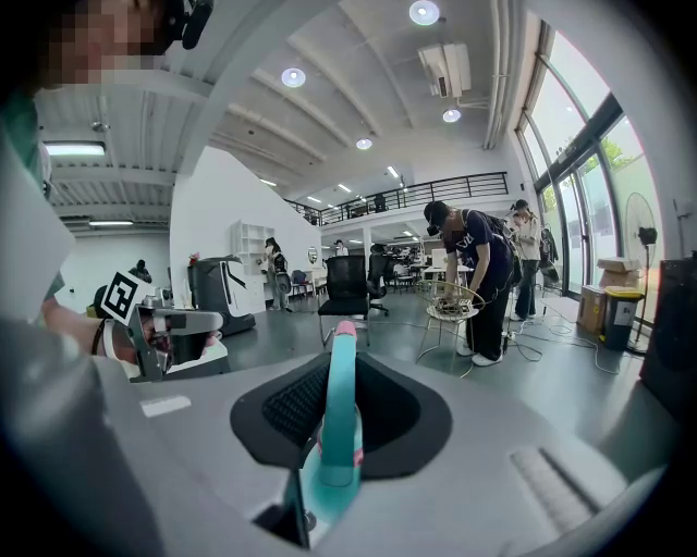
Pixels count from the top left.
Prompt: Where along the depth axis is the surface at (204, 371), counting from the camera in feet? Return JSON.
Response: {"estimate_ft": 1.9}

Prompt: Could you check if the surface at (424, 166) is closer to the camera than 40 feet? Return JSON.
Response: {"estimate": true}

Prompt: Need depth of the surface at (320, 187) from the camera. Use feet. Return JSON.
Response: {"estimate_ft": 23.6}

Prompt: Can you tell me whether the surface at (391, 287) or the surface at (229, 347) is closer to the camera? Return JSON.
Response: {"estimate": "surface at (229, 347)"}

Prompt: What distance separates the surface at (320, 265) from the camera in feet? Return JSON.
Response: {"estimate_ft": 17.5}

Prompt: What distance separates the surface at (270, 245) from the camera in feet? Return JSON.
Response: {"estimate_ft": 10.6}

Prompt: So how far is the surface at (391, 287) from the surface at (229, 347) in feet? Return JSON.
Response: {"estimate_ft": 14.5}

